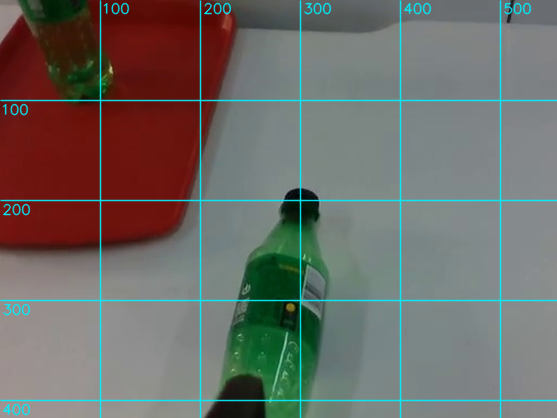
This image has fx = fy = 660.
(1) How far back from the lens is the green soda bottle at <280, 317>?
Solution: Around 42.1 cm
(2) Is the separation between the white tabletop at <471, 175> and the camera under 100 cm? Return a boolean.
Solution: True
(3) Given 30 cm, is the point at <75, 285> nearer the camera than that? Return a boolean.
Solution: False
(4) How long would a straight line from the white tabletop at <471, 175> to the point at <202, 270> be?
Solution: Around 24.8 cm
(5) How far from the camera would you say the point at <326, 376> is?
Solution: Around 45.6 cm
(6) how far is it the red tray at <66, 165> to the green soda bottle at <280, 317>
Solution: Around 30.5 cm
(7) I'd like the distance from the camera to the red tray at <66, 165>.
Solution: Around 62.6 cm
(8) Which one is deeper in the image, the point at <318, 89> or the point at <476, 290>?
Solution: The point at <318, 89>
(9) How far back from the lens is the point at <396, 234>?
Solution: Around 53.9 cm
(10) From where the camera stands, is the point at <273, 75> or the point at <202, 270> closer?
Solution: The point at <202, 270>
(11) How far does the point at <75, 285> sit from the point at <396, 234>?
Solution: Around 26.0 cm
